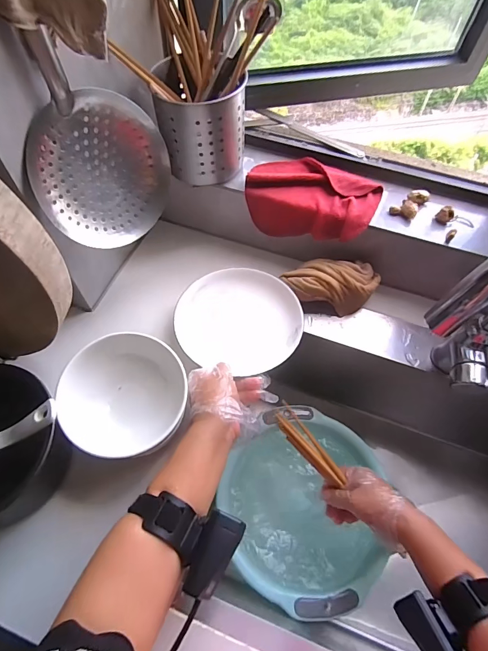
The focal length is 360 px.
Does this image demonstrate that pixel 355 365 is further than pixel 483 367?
Yes

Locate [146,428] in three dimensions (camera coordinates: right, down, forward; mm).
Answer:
(-111, 117, 413)

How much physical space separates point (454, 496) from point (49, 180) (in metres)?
0.822

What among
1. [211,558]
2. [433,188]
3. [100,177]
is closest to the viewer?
[211,558]

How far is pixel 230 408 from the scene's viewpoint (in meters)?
0.396

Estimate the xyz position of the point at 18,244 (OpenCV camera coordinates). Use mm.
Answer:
(-175, -63, 278)

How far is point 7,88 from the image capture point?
317 millimetres

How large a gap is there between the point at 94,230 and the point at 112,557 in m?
0.347

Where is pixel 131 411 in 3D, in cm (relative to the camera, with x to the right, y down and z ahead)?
(-13.5, 10.2, 43.1)

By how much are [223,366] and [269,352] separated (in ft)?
0.272

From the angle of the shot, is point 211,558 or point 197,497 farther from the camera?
point 197,497

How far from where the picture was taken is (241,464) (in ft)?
1.915

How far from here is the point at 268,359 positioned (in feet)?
1.626

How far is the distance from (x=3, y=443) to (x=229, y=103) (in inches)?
19.27

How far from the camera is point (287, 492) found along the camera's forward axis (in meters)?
0.582

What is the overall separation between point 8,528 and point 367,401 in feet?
2.079

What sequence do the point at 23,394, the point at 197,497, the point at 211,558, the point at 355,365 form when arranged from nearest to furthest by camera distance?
1. the point at 211,558
2. the point at 197,497
3. the point at 23,394
4. the point at 355,365

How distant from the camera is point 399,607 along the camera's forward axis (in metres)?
0.391

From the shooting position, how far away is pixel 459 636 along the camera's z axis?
1.160ft

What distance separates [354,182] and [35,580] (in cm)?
63.9

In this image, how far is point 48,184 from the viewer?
386 mm

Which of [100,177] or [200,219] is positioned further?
[200,219]

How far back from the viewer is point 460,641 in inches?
13.88
